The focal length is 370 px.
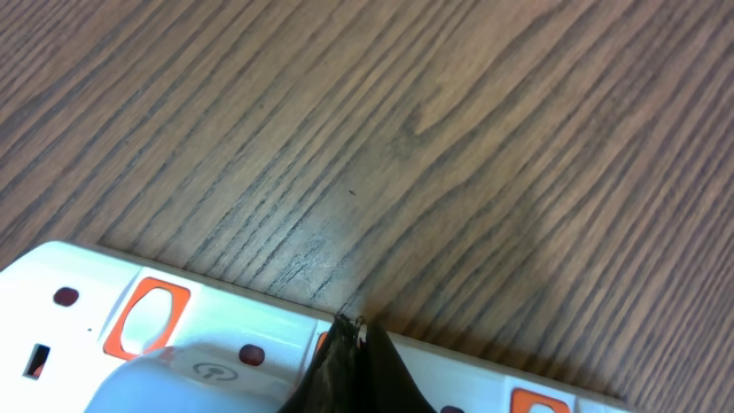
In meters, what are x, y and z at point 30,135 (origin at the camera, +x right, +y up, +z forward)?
(-0.128, 0.026, 0.141)

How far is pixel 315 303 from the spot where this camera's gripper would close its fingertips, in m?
0.035

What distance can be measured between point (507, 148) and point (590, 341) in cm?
7.1

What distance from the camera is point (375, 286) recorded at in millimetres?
127

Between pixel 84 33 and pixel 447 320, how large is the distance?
0.181 m

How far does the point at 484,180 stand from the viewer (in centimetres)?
13.4

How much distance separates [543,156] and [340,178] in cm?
7.4

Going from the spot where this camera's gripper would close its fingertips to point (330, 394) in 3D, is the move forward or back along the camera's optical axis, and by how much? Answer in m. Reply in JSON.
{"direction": "back", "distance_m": 0.036}

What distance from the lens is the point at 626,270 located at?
126 millimetres

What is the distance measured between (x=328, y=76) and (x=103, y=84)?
8.9cm

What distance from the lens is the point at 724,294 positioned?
4.88 inches

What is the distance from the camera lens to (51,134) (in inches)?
5.56

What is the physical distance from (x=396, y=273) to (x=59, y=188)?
12.8 cm

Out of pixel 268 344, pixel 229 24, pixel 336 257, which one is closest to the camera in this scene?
pixel 268 344

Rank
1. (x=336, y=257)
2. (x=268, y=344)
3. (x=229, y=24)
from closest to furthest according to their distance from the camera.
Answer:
(x=268, y=344), (x=336, y=257), (x=229, y=24)

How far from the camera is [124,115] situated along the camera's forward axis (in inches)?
5.59

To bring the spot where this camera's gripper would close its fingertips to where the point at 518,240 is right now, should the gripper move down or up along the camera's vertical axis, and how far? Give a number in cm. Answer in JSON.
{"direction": "up", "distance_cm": 2.3}

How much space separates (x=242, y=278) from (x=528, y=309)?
3.84 inches

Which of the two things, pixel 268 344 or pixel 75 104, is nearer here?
pixel 268 344

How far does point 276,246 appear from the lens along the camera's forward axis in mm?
130

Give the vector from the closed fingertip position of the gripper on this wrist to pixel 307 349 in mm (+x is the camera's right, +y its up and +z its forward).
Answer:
(-15, -5, 8)

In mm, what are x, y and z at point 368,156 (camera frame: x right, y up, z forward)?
(2, 18, 136)

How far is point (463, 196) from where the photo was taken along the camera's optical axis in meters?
0.133

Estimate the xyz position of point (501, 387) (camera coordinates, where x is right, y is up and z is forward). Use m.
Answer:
(0.038, -0.050, 0.101)

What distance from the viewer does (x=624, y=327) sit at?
12.2 centimetres

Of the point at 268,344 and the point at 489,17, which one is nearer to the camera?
the point at 268,344

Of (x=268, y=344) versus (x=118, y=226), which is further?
(x=118, y=226)
